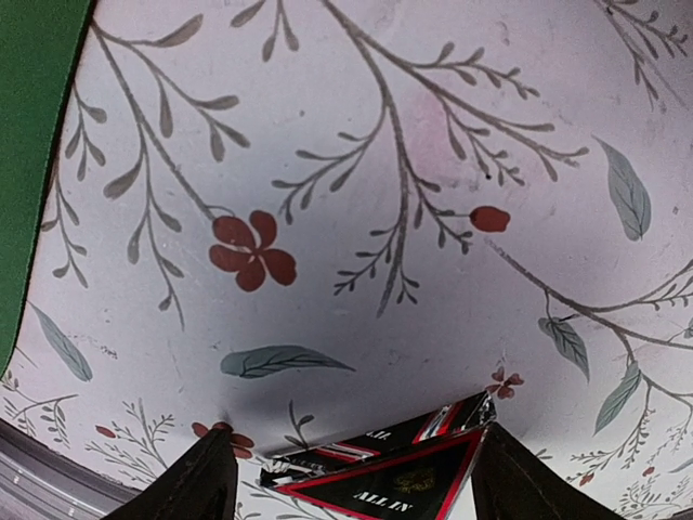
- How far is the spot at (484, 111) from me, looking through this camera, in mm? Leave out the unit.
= 61
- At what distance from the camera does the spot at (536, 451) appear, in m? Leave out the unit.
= 0.096
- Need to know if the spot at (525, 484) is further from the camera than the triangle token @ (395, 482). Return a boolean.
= false
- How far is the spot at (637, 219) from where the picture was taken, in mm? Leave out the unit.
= 67
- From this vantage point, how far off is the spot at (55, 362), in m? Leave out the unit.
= 0.089
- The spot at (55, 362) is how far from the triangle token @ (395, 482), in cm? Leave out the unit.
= 11.1
